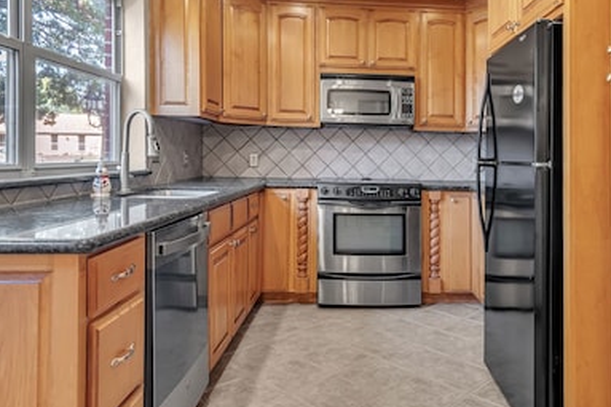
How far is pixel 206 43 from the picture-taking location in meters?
3.13

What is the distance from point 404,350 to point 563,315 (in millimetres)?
1261

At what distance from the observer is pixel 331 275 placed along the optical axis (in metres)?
3.51

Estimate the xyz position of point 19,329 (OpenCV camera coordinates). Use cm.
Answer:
(-70, 31, 131)

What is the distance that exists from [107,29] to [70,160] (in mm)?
908

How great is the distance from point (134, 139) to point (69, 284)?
1917 mm

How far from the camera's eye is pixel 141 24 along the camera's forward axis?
2906 mm

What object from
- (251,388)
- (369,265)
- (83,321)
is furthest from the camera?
(369,265)

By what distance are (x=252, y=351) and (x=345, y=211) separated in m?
1.16

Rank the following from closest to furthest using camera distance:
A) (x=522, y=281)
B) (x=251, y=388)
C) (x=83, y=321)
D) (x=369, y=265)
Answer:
(x=83, y=321), (x=522, y=281), (x=251, y=388), (x=369, y=265)

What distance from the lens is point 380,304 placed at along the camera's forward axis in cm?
346

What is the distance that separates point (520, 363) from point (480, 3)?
9.25 ft

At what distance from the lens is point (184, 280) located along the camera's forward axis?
1.96m

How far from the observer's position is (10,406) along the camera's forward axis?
132 centimetres

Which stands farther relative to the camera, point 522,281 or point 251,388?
point 251,388

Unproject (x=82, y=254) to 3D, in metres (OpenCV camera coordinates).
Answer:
(-0.55, 0.12, 1.28)

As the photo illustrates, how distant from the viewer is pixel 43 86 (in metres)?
2.26

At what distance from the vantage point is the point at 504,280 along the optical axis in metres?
1.98

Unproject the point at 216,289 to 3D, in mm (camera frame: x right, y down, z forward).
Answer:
(-432, 428, 2486)

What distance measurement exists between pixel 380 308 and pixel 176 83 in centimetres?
215

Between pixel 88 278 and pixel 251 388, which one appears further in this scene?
pixel 251 388

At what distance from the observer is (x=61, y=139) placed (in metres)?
2.41
